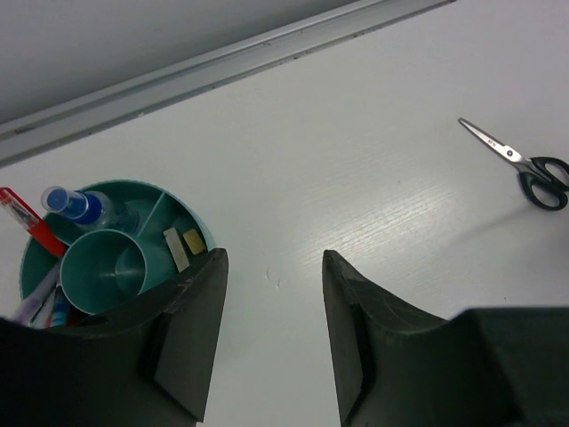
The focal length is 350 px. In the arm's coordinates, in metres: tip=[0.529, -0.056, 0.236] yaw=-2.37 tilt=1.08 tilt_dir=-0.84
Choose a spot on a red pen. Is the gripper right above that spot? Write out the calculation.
Red pen: pixel (11, 200)
Going straight down, the gripper lands at: (267, 274)
Offset right in the image ~ -0.177 m
Offset up in the image ~ 0.045 m
Image right, in the arm's axes = (cos(yaw), sin(yaw)) = (cos(-2.37), sin(-2.37)) = (-0.717, -0.697)
Image up, in the arm's axes = (-sin(yaw), cos(yaw)) = (0.697, -0.717)
Move = offset right * image right + offset up * image up = -0.177 * (-0.717, -0.697) + 0.045 * (0.697, -0.717) = (0.158, 0.091) m
New position = tip + move = (0.529, -0.056) + (0.158, 0.091) = (0.687, 0.035) m
Distance to move = sqrt(0.158**2 + 0.091**2) = 0.182 m
Lined up (within 0.02 m)? 0.182 >= 0.02, so no
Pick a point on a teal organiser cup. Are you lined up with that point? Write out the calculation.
Teal organiser cup: pixel (109, 266)
Going straight down, the gripper lands at: (267, 274)
Offset right in the image ~ -0.145 m
Offset up in the image ~ 0.006 m
Image right, in the arm's axes = (cos(yaw), sin(yaw)) = (cos(-2.37), sin(-2.37)) = (-0.717, -0.697)
Image up, in the arm's axes = (-sin(yaw), cos(yaw)) = (0.697, -0.717)
Move = offset right * image right + offset up * image up = -0.145 * (-0.717, -0.697) + 0.006 * (0.697, -0.717) = (0.108, 0.097) m
New position = tip + move = (0.529, -0.056) + (0.108, 0.097) = (0.637, 0.041) m
Distance to move = sqrt(0.108**2 + 0.097**2) = 0.145 m
Lined up (within 0.02 m)? 0.145 >= 0.02, so no
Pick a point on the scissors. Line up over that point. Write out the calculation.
Scissors: pixel (534, 173)
Going straight down, the gripper lands at: (267, 274)
Offset right in the image ~ 0.314 m
Offset up in the image ~ 0.113 m
Image right, in the arm's axes = (cos(yaw), sin(yaw)) = (cos(-2.37), sin(-2.37)) = (-0.717, -0.697)
Image up, in the arm's axes = (-sin(yaw), cos(yaw)) = (0.697, -0.717)
Move = offset right * image right + offset up * image up = 0.314 * (-0.717, -0.697) + 0.113 * (0.697, -0.717) = (-0.146, -0.300) m
New position = tip + move = (0.529, -0.056) + (-0.146, -0.300) = (0.383, -0.356) m
Distance to move = sqrt((-0.146)**2 + (-0.300)**2) = 0.334 m
Lined up to begin with (within 0.02 m)? 0.334 >= 0.02, so no
